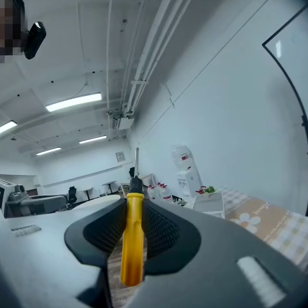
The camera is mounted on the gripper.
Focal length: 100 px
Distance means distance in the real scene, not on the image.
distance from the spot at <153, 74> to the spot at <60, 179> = 5.74 m
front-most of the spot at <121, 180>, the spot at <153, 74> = the spot at <153, 74>
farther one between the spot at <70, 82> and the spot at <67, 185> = the spot at <67, 185>
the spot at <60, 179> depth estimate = 3.64 m
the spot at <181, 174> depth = 1.77 m
